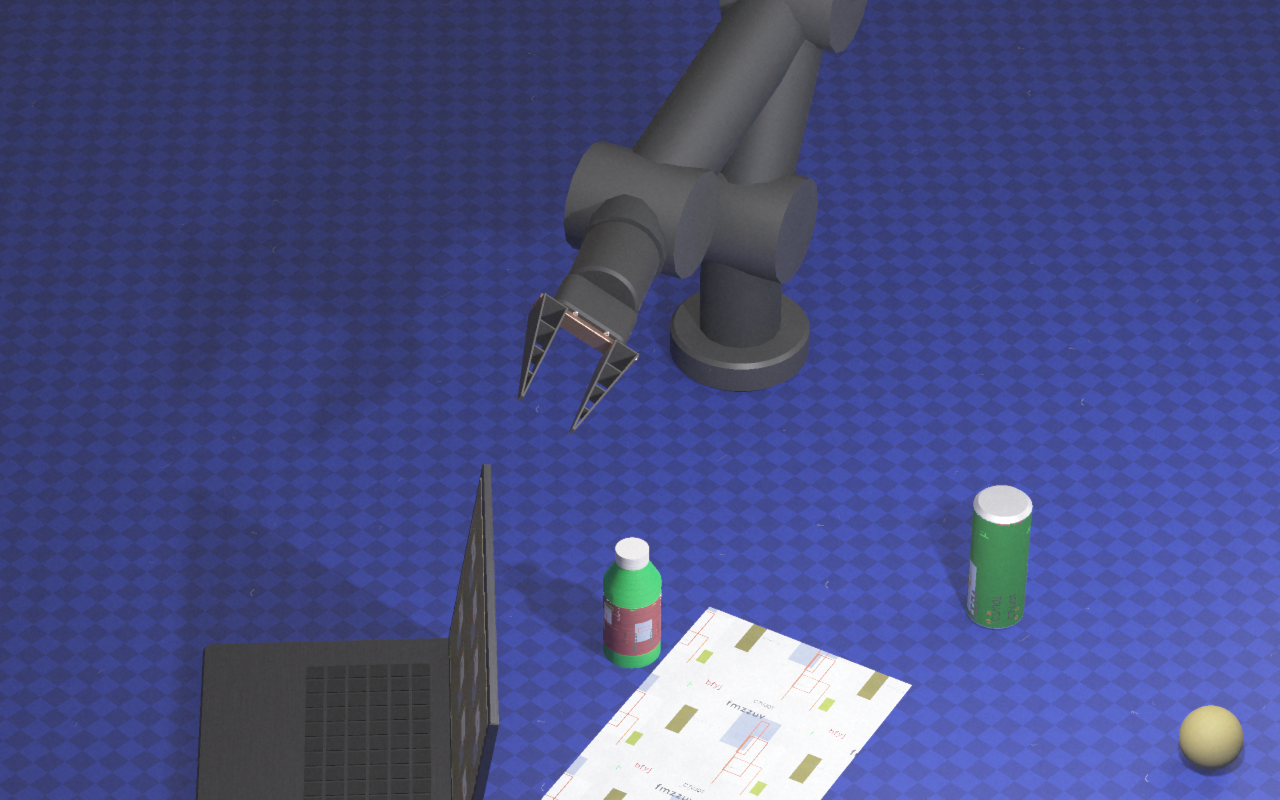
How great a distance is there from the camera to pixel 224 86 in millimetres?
4676

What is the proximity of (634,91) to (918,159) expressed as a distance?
32.3 cm

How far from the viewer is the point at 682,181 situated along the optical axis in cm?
406.0

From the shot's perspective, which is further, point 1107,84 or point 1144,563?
point 1107,84

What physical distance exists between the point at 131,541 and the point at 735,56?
728mm

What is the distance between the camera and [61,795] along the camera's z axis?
3.82 meters

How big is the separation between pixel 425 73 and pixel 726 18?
0.64m

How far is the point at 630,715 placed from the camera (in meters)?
3.90

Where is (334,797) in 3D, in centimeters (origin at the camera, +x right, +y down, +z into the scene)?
(-26.6, 34.6, 379.9)

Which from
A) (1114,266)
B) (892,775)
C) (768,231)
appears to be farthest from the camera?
(1114,266)

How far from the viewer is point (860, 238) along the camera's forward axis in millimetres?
4467

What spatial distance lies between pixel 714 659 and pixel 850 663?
0.405 ft

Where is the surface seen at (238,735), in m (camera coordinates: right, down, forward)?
(-0.355, 0.297, 3.862)

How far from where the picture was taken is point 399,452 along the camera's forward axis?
13.753ft

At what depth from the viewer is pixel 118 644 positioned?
397.3cm

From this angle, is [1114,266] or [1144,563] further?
[1114,266]

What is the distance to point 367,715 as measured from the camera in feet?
12.74
